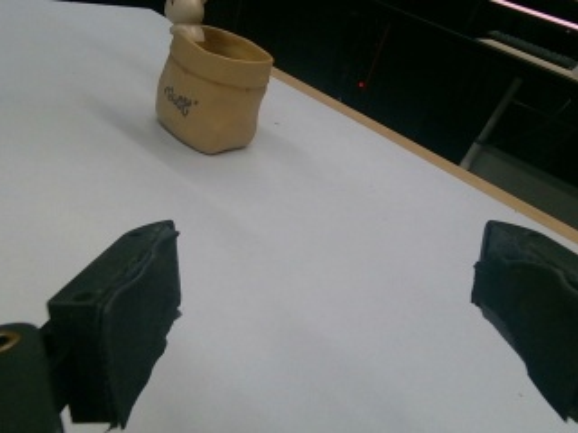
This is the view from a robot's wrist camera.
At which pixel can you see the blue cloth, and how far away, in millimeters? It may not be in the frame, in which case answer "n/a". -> n/a
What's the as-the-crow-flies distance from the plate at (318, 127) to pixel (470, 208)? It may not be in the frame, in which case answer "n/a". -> n/a
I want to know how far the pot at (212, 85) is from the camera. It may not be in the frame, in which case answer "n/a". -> About 278 mm.
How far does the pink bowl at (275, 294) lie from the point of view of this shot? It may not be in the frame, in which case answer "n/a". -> n/a
